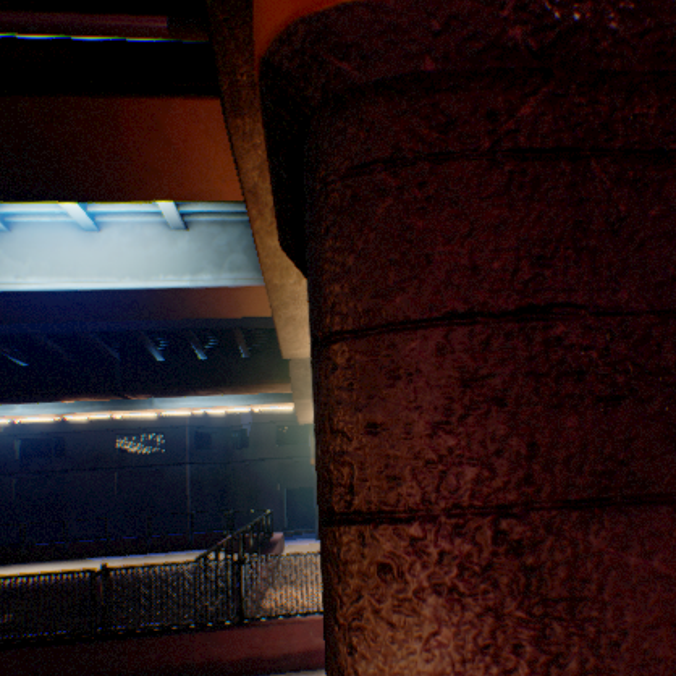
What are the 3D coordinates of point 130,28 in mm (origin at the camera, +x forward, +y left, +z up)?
(5838, 2082, 3080)

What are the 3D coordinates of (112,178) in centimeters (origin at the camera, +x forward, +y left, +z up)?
(741, 298, 205)

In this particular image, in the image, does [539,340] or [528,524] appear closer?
[528,524]

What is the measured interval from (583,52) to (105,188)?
7.46 meters

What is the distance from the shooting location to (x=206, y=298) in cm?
1184

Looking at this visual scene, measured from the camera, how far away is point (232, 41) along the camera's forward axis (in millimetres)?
4511

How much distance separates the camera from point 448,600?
0.98 metres

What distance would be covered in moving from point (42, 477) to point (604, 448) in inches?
1864

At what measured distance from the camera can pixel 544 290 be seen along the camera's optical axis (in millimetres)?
1149

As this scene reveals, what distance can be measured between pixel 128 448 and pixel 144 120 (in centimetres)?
4027

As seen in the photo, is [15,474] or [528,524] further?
[15,474]

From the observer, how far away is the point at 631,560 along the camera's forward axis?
39.1 inches

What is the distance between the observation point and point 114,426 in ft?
137

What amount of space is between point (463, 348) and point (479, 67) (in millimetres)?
684

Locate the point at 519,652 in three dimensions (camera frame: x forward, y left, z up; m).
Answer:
(0.94, -0.36, -0.63)

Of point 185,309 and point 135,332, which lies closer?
point 185,309

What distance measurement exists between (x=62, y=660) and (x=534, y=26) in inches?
445

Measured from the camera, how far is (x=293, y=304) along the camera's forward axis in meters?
9.97

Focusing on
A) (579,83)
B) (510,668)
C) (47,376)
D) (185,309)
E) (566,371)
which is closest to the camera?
(510,668)

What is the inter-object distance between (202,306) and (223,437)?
3392cm

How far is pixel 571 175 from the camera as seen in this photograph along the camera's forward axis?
123cm

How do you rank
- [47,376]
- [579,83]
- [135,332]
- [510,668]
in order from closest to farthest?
1. [510,668]
2. [579,83]
3. [135,332]
4. [47,376]

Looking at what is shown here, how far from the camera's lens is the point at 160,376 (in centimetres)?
2186
